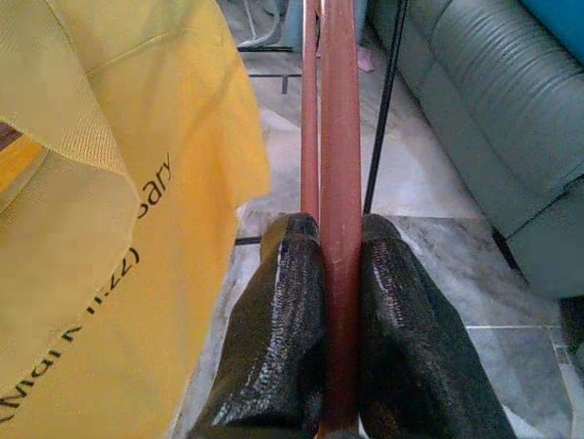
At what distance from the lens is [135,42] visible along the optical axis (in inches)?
8.95

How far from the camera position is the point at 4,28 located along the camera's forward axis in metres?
0.13

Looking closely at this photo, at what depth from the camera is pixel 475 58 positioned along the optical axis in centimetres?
91.3

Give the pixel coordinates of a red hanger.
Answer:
[339, 180]

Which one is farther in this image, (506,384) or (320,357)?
(506,384)

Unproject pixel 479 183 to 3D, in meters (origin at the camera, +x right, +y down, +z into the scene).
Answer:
(0.489, -0.093, 0.996)

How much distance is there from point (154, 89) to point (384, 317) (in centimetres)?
24.5

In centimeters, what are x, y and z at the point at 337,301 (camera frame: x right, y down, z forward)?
(0.9, 1.6, 7.3)

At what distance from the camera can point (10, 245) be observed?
0.607ft

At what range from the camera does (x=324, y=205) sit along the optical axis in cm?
8.1

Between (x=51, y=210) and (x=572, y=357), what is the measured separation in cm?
108.5

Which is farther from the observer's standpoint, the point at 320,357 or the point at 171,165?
the point at 171,165

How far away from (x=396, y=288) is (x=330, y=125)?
1.57 inches

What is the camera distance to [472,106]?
95.1 centimetres

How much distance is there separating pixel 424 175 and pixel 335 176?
1117 mm

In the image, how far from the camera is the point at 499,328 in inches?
35.53

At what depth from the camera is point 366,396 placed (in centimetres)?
6.8

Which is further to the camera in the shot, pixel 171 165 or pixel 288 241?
pixel 171 165
